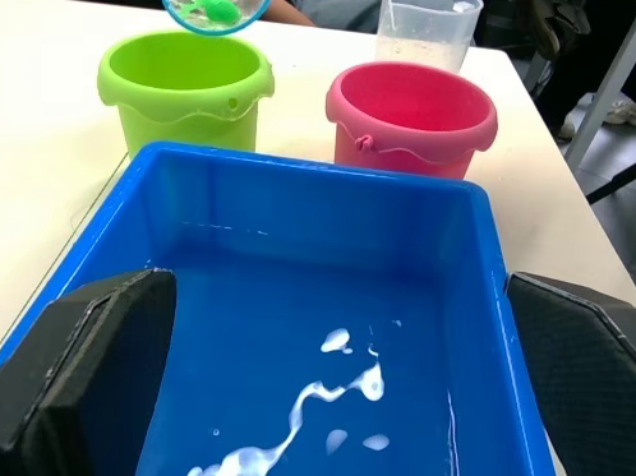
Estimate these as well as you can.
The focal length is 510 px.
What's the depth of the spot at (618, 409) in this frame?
6.5 centimeters.
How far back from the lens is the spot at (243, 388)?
23.3 centimeters.
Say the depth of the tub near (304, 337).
26.0 centimeters.
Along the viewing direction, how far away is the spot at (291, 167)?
27.4 centimeters.
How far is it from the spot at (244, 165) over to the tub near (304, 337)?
9.8 centimeters.
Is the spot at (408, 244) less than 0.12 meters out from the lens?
No.
